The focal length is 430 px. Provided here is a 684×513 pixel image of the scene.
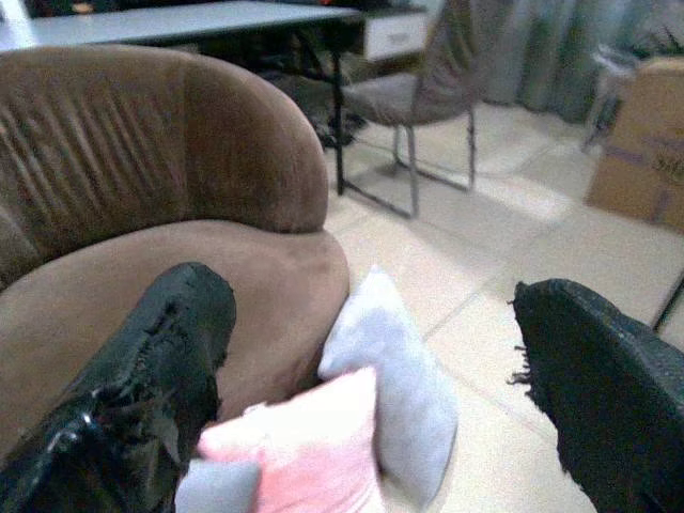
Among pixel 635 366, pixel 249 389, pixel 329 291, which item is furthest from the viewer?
pixel 329 291

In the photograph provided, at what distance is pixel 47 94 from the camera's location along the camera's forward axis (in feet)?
2.69

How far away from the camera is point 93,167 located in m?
0.85

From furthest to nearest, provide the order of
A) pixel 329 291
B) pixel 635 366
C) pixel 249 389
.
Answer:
pixel 329 291 → pixel 249 389 → pixel 635 366

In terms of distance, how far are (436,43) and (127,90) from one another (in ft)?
2.90

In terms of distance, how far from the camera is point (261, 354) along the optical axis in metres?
0.65

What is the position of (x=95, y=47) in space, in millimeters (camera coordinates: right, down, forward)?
(-504, -424, 894)

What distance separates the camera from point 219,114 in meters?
0.88

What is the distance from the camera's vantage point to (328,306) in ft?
2.48

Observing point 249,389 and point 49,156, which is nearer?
point 249,389

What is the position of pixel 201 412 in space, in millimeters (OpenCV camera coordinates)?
(-25, 28, 77)

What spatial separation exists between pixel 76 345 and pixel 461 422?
75.6cm

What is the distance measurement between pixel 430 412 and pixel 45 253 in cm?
79.3

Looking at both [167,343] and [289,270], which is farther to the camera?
[289,270]

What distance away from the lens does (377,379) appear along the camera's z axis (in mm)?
693

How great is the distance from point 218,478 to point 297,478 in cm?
11.2

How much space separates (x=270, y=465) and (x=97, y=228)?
60.7 cm

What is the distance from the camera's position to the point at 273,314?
696 mm

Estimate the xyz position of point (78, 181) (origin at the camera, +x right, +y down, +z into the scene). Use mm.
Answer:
(-510, -141, 845)

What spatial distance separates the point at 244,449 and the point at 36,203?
2.007ft

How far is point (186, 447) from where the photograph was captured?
7.3cm

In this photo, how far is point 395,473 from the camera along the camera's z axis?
2.530ft

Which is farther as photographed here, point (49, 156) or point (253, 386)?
point (49, 156)
